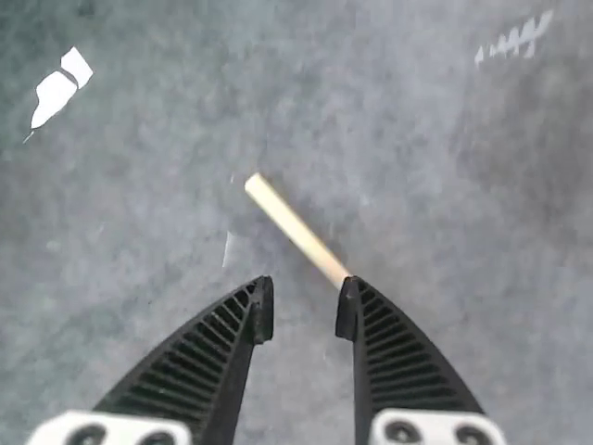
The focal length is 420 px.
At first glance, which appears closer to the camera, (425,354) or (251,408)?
(425,354)

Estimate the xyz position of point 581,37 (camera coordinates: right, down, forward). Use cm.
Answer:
(8.6, -5.3, 12.4)

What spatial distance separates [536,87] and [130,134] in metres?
0.122

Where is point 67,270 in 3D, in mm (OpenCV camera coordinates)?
(-71, 17, 134)

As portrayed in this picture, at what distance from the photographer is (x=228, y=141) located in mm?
126

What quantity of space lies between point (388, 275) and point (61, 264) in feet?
0.349

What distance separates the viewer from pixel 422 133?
5.09 inches

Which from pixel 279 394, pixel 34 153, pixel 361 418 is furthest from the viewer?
pixel 279 394

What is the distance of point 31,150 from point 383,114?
103 mm

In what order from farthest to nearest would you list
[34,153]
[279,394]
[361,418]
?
[279,394] > [34,153] > [361,418]

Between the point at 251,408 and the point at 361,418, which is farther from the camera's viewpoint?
the point at 251,408

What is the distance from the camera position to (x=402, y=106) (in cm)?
12.6

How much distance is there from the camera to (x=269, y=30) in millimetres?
117

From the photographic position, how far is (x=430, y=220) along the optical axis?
0.454 feet

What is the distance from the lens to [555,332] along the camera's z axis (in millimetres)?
156

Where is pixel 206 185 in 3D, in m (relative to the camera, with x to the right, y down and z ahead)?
(-0.026, -0.010, 0.129)

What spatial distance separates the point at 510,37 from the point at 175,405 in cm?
13.0

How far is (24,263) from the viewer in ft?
0.435

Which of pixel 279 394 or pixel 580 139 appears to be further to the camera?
pixel 279 394

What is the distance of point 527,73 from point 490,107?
1.4cm

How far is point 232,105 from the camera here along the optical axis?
0.122 m

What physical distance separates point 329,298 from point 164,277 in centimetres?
5.6

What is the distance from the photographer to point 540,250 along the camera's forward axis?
14.5cm
